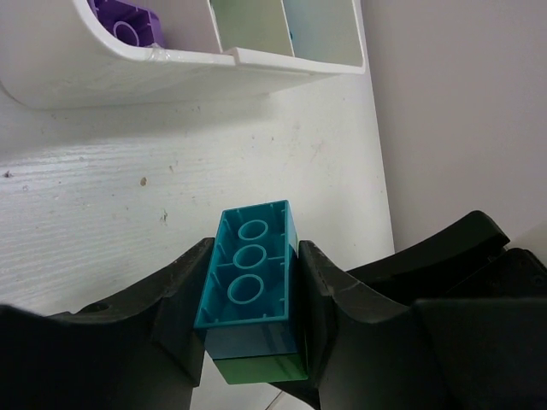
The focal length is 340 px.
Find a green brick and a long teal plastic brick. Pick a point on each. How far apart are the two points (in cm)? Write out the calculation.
Green brick: pixel (279, 367), depth ≈ 11.5 cm
Long teal plastic brick: pixel (245, 318), depth ≈ 10.9 cm
Offset across the image ≈ 2.2 cm
Depth offset = 11.5 − 10.9 = 0.6 cm
Straight-line distance = √(offset across the image² + depth offset²) = √(2.2² + 0.6²) = 2.3 cm
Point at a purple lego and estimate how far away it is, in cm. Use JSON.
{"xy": [133, 25], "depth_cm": 16.0}
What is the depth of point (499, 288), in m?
0.151
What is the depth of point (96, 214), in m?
0.179
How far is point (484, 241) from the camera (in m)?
0.153
